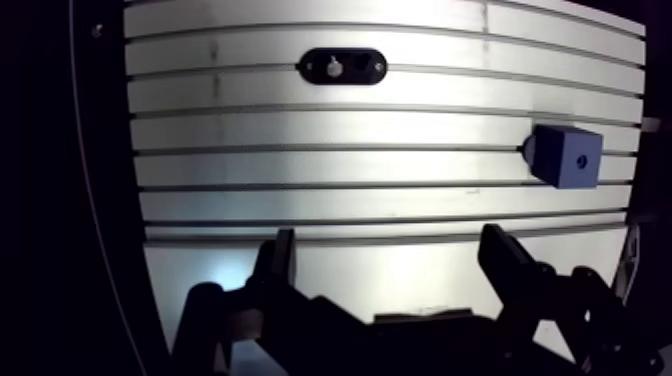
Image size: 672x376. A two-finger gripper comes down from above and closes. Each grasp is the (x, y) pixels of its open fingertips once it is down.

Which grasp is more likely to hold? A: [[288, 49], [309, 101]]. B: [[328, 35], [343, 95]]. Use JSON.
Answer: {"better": "B", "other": "slips"}

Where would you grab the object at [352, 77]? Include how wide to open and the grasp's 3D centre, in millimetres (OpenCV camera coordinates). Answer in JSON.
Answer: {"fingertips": [[343, 39], [343, 92]], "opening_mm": 66, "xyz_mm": [26, -151, 444]}

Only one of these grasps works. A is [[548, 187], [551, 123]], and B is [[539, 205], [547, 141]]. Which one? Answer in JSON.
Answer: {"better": "A", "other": "finger_hits_object"}

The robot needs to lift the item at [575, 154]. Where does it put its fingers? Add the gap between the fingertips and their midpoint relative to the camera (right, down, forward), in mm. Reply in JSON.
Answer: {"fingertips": [[548, 186], [556, 124]], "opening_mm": 87, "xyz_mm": [312, -49, 449]}

